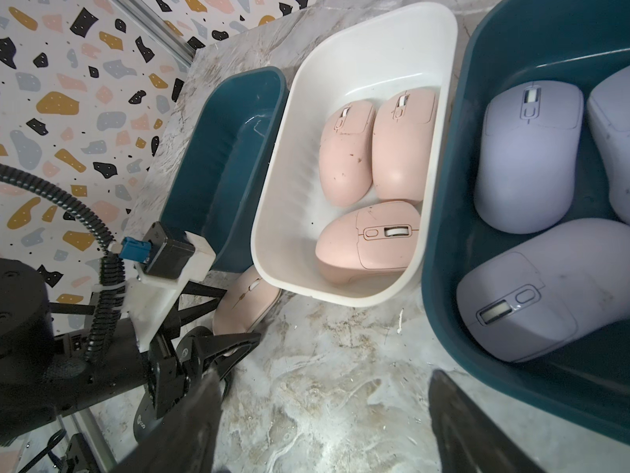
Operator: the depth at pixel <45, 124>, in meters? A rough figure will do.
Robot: about 0.53 m
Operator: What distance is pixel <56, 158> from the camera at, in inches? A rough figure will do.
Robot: about 21 in
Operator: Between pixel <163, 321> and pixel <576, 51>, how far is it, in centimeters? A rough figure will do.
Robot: about 39 cm
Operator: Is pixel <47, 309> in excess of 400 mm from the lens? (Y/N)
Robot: N
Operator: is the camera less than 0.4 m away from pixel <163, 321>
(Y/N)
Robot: Y
